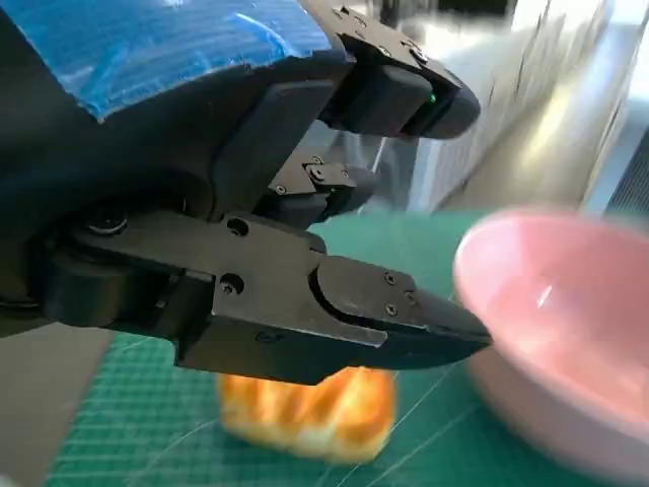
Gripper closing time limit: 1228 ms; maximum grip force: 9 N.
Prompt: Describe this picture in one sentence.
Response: A black robotic hand with blue tape on it reaches over a green cutting mat that holds a golden-brown piece of bread and a pink bowl.

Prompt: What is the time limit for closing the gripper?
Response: The gripper closing time limit is 1228 ms.

Prompt: camera to the bowl at (568, 325) longer than camera to pixel (447, 408)? Reply YES or NO.
Response: YES

Prompt: How far does pixel (129, 135) sit from pixel (453, 466)? Tell me briefly.
Response: Approximately 0.26 meters.

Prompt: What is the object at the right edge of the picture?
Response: A pink bowl

Prompt: Which one is closer to the lens, the bread at (309, 411) or pixel (521, 362), in this image? Tell me briefly.
Response: Pixel (521, 362) is the nearer one.

Prompt: What distance separates the bread at (309, 411) from the bowl at (568, 325)? Tell me briefly.
Response: ~0.22 meters

